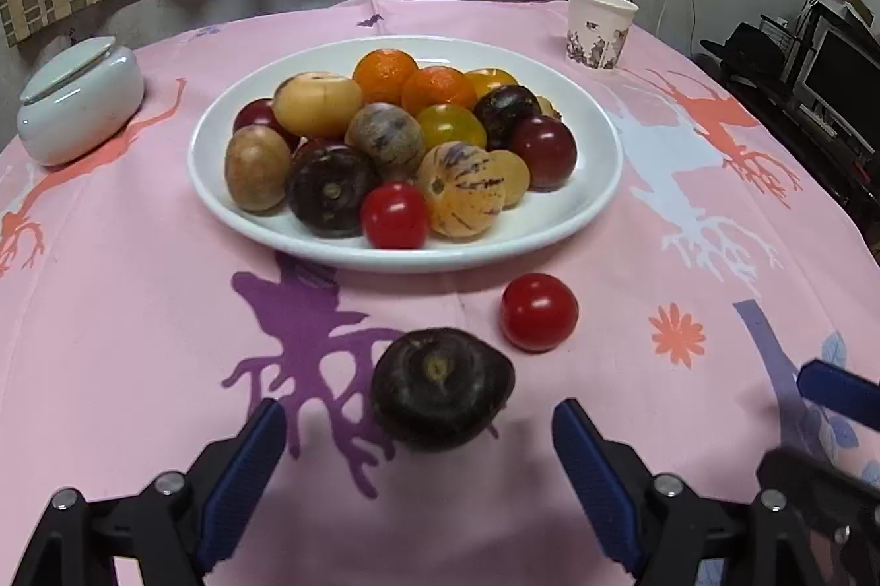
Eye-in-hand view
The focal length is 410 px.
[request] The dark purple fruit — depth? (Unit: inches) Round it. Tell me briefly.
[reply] Looks like 5 inches.
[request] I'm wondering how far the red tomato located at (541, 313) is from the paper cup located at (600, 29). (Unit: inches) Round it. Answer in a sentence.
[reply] I get 12 inches.
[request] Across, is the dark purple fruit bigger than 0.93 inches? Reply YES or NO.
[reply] YES
